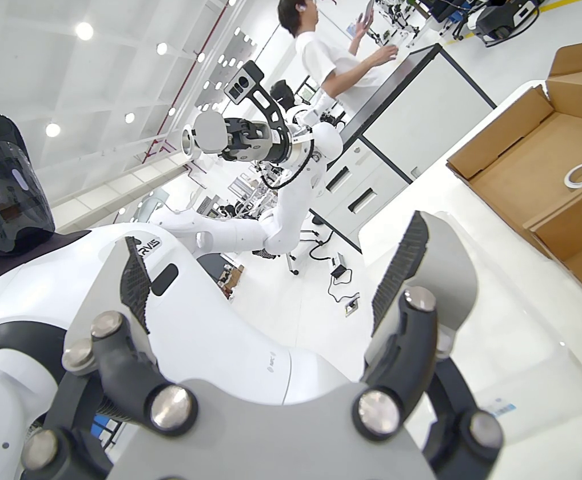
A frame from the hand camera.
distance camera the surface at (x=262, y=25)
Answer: 5.11 metres from the camera.
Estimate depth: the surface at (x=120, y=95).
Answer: Depth: 4.19 metres.
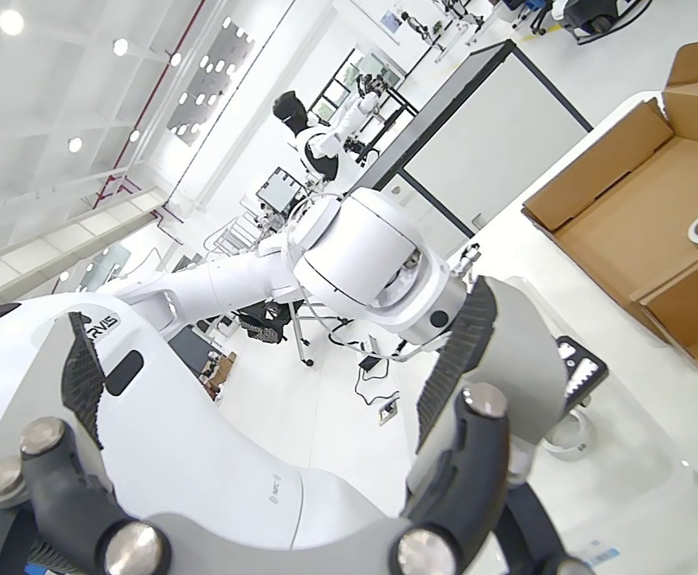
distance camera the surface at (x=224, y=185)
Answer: 5.67 metres from the camera.
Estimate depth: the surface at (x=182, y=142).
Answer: Depth: 5.60 metres.
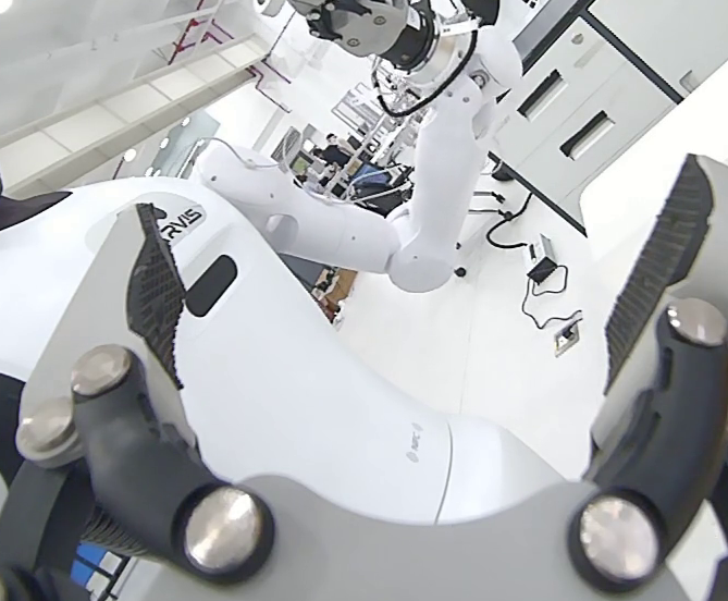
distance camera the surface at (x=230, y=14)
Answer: 5.73 metres from the camera.
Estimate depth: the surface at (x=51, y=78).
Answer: Depth: 4.76 metres.
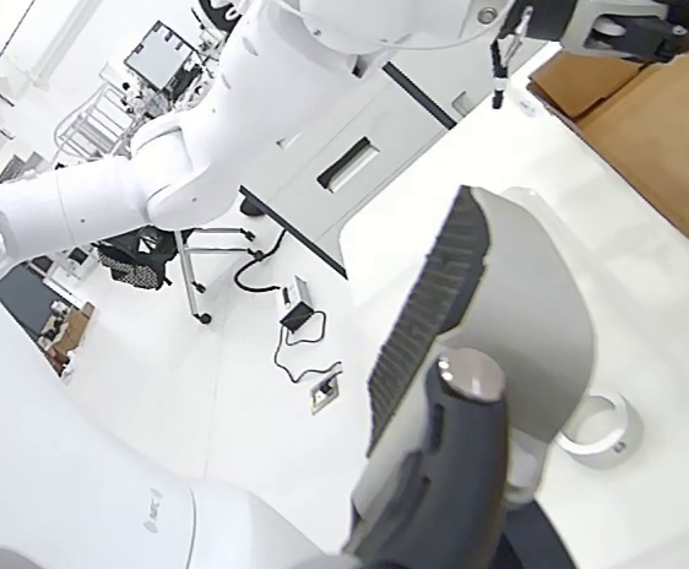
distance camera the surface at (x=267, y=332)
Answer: 2.63 metres from the camera.
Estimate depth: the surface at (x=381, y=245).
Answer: Depth: 0.83 metres.
